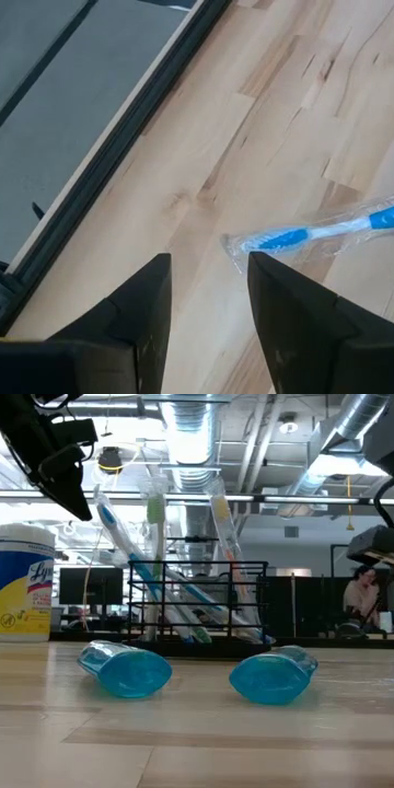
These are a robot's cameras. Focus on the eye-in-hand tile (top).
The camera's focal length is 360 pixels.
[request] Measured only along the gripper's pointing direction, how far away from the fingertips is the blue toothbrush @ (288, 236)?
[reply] 0.048 m
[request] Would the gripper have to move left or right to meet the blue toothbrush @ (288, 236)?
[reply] right
